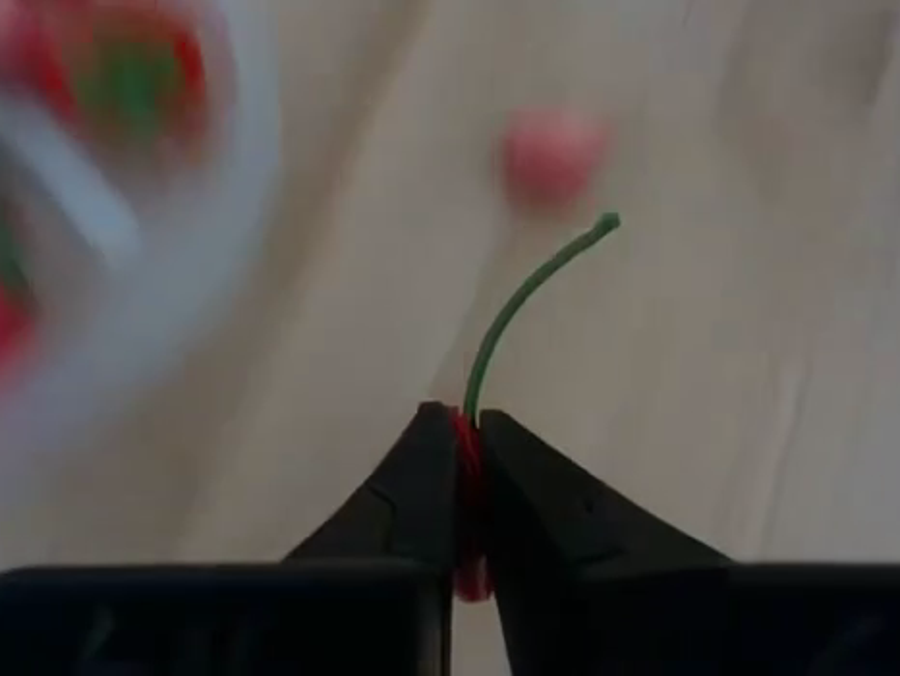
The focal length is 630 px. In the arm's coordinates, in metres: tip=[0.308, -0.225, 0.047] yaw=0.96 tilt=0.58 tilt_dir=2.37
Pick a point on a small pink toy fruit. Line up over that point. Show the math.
Small pink toy fruit: pixel (553, 138)
Spot straight below the gripper: (423, 455)
Offset right in the picture ≈ 0.036 m
Offset up in the picture ≈ 0.088 m
Picture right, in the arm's axes = (cos(yaw), sin(yaw)) = (cos(0.96), sin(0.96)) = (0.574, 0.819)
Picture up, in the arm's axes = (-sin(yaw), cos(yaw)) = (-0.819, 0.574)
Move = offset right * picture right + offset up * picture up = 0.036 * (0.574, 0.819) + 0.088 * (-0.819, 0.574) = (-0.051, 0.080) m
Target = tip + move = (0.308, -0.225) + (-0.051, 0.080) = (0.257, -0.145) m
Length of the move = sqrt((-0.051)^2 + 0.080^2) = 0.095 m
Lined up to begin with (within 0.02 m)? 0.095 >= 0.02, so no
